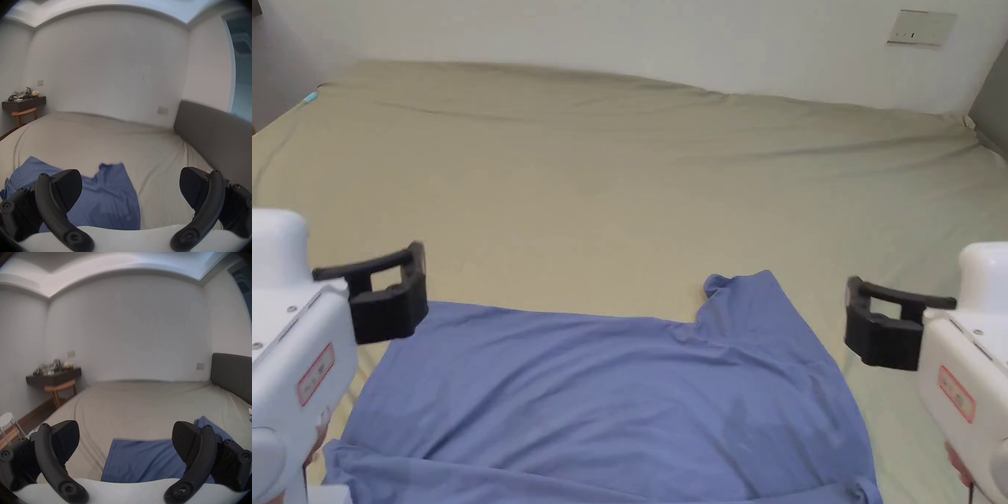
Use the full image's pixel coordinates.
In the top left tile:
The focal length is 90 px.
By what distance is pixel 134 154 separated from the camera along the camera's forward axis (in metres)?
0.676

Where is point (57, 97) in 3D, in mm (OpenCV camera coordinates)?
(-1151, -468, 1246)

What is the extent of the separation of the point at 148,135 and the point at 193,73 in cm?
114.5

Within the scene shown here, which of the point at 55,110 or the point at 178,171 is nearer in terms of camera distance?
the point at 178,171

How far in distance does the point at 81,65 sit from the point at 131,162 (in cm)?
143.4

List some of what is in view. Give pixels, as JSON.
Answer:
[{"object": "grey headboard", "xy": [224, 137]}]

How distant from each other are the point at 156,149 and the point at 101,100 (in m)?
1.001

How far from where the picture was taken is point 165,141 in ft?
3.108

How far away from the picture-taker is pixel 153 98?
51.17 inches

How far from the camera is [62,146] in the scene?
584mm

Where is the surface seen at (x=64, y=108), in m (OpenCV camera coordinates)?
(-1.012, -0.279, 1.320)

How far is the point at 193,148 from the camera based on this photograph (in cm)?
86.0

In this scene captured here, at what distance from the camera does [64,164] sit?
446mm

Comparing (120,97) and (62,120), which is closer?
(62,120)

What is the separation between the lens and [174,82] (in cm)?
120.5

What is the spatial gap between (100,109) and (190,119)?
126.3 cm

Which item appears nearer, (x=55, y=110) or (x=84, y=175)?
(x=84, y=175)

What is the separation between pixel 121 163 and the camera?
1.867ft
